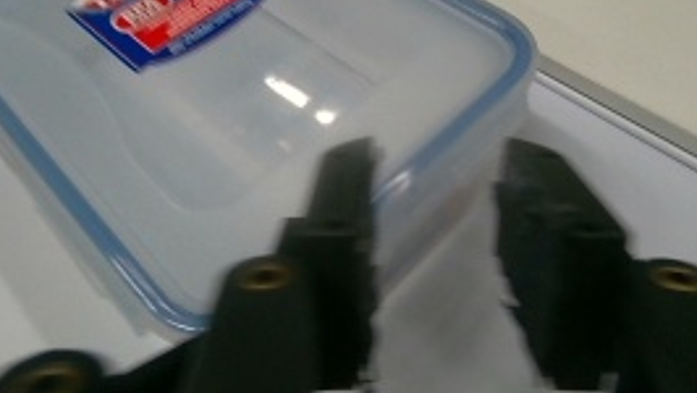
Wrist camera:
Is it more than 100 mm from the camera to the container at (x=221, y=72)?

yes

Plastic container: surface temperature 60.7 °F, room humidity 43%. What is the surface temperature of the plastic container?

60.7 °F

Which of these is closer to the viewer: point (x=543, y=35) or point (x=17, y=124)?

point (x=17, y=124)

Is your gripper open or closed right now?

Open

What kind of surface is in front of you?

It is a plain white or light grey surface.

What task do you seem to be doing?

Grasping a clear plastic container

How far is point (x=17, y=124) to the container at (x=221, y=72) in mm?

56

